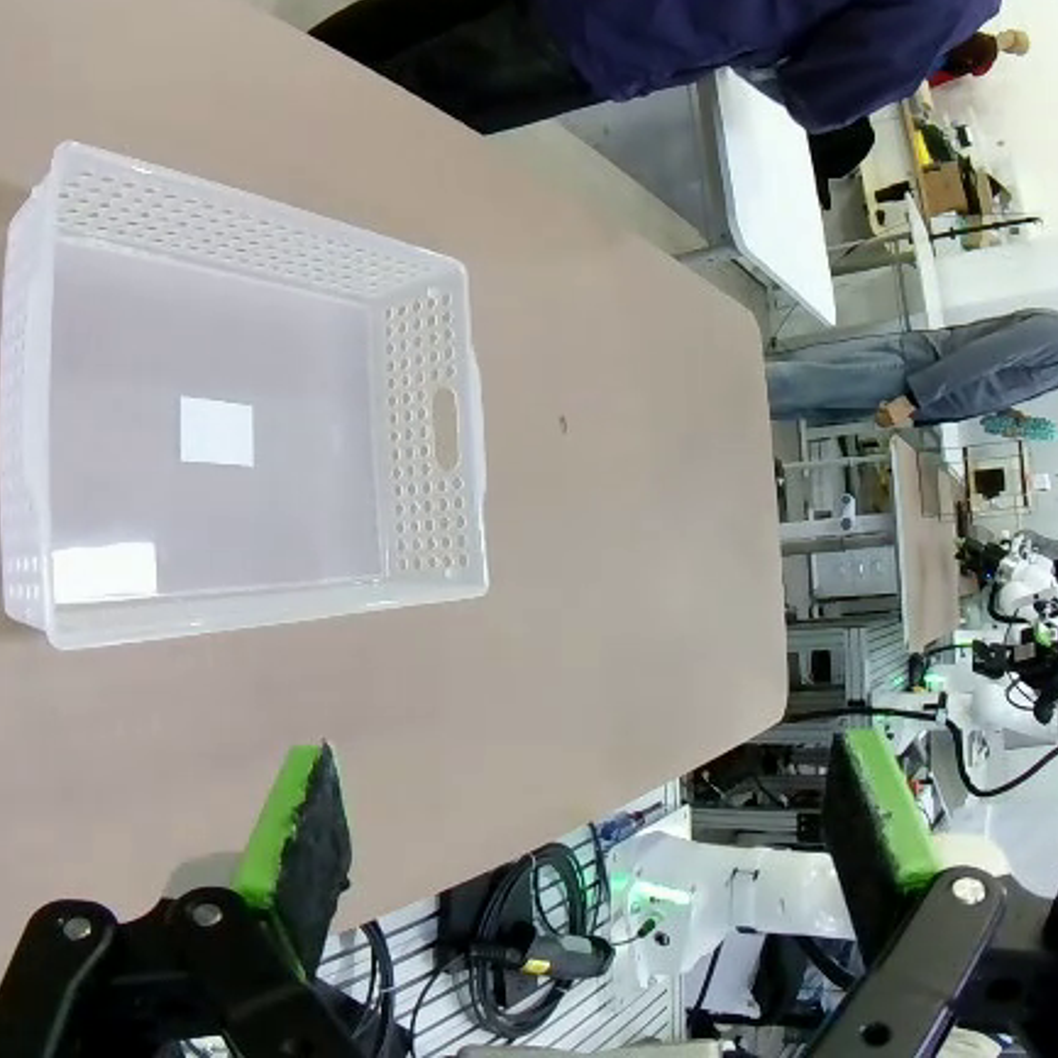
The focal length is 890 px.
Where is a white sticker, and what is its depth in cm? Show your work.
Location: (216, 428)
Edges: (217, 401), (217, 463)
Span in pixels = 463 - 401 = 62 px
Physical span ≈ 3.4 cm
Distance = focal length × physical span / span in pixels = 890 × 3.4 / 62 = 48.8 cm
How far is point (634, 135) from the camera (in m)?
2.994
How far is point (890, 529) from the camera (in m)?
2.470
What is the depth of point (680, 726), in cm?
89.1
